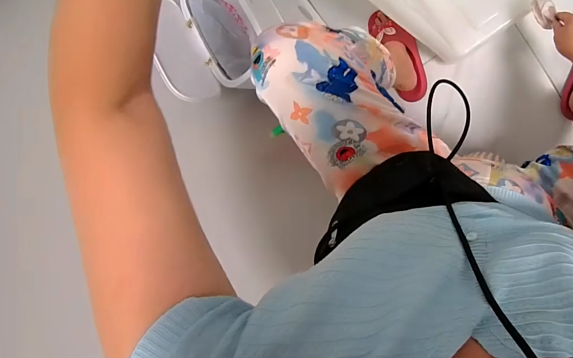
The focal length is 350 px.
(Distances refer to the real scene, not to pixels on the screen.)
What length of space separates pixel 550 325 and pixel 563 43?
40.7 centimetres

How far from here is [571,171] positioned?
36.0 cm

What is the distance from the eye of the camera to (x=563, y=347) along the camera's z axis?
0.161 metres

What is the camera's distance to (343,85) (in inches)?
17.05

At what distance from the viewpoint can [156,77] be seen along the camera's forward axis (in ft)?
1.956

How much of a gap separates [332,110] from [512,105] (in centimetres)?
51.8

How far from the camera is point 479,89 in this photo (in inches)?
27.66

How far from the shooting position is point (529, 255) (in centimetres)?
23.7

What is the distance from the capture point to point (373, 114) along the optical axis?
17.58 inches

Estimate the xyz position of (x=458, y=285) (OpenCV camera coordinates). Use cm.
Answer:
(13.3, 9.0, 25.0)

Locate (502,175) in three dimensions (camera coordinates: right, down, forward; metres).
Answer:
(0.268, 0.000, 0.382)

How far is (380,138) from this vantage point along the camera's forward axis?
46.0cm

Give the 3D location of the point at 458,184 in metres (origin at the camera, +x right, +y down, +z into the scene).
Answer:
(0.199, 0.008, 0.376)

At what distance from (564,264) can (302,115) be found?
34.0 cm

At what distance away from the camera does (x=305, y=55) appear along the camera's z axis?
1.362 ft
